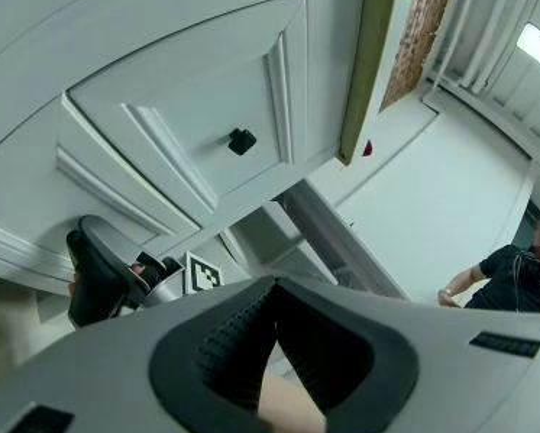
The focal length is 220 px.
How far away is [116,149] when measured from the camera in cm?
17.7

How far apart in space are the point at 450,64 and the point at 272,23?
2310mm

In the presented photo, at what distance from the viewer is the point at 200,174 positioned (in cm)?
26.8

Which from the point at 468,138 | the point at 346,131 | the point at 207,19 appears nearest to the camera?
the point at 207,19

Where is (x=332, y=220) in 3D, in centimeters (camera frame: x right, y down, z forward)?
(19.8, 1.8, 68.9)

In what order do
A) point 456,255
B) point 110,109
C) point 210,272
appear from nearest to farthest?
point 110,109 < point 210,272 < point 456,255

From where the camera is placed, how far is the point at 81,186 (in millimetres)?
183

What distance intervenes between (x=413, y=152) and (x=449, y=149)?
12.77 inches

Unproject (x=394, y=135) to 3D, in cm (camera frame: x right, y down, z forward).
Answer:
(91.6, -56.4, 137.8)

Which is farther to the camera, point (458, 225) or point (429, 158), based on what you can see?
point (429, 158)

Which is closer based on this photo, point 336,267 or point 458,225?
point 336,267

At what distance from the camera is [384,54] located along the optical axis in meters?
0.20

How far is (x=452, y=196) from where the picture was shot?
118.6 centimetres

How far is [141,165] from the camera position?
20.4cm

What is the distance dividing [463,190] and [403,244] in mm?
628

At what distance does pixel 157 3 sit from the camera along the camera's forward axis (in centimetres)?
9.5

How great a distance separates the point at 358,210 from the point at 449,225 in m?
0.60

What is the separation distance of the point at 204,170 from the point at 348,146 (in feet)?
0.94

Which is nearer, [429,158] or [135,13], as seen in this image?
[135,13]

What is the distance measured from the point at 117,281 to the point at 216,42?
261 millimetres

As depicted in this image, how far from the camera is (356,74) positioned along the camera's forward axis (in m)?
0.26

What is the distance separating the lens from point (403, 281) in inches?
43.51

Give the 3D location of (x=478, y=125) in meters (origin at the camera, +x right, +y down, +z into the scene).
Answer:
(1.778, -0.680, 1.291)
